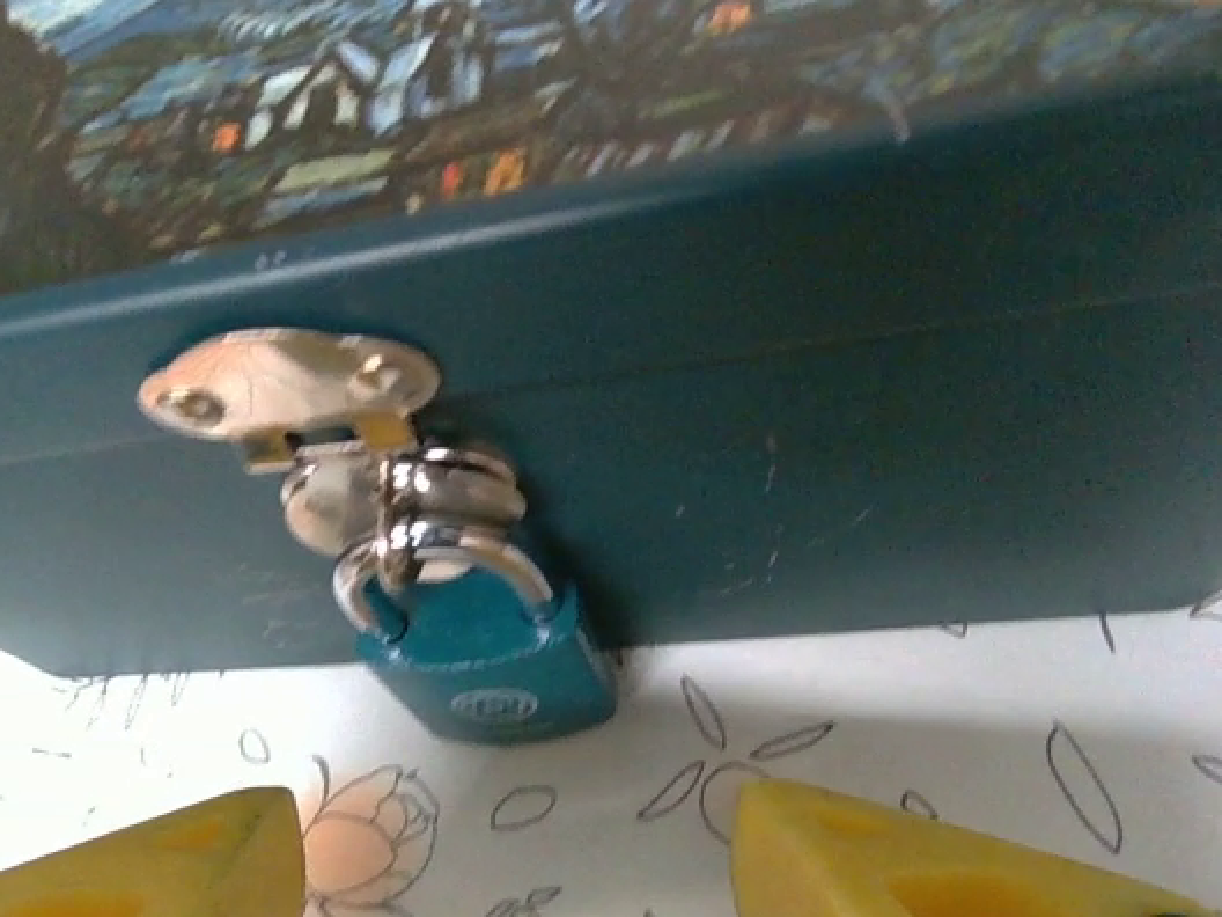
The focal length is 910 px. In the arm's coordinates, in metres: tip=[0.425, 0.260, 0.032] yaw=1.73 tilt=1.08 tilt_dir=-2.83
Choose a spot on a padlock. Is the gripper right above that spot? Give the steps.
Padlock: pixel (487, 675)
Spot straight below the gripper: (551, 855)
Error right in the image: about 0.000 m
Error up in the image: about 0.013 m
Image right, in the arm's axes = (cos(yaw), sin(yaw)) = (cos(1.73), sin(1.73)) = (-0.159, 0.987)
Image up, in the arm's axes = (-sin(yaw), cos(yaw)) = (-0.987, -0.159)
Move = error right * image right + error up * image up = 0.000 * (-0.159, 0.987) + 0.013 * (-0.987, -0.159) = (-0.013, -0.002) m
New position = tip + move = (0.425, 0.260) + (-0.013, -0.002) = (0.412, 0.258) m
Distance to move = sqrt((-0.013)^2 + (-0.002)^2) = 0.013 m
Lined up (within 0.02 m)? 0.013 < 0.02, so yes
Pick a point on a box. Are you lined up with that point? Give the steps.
Box: pixel (801, 323)
Spot straight below the gripper: (551, 855)
Error right in the image: about 0.034 m
Error up in the image: about 0.020 m
Image right, in the arm's axes = (cos(yaw), sin(yaw)) = (cos(1.73), sin(1.73)) = (-0.159, 0.987)
Image up, in the arm's axes = (-sin(yaw), cos(yaw)) = (-0.987, -0.159)
Move = error right * image right + error up * image up = 0.034 * (-0.159, 0.987) + 0.020 * (-0.987, -0.159) = (-0.025, 0.030) m
New position = tip + move = (0.425, 0.260) + (-0.025, 0.030) = (0.400, 0.290) m
Distance to move = sqrt((-0.025)^2 + 0.030^2) = 0.039 m
Lined up (within 0.02 m)? 0.039 >= 0.02, so no
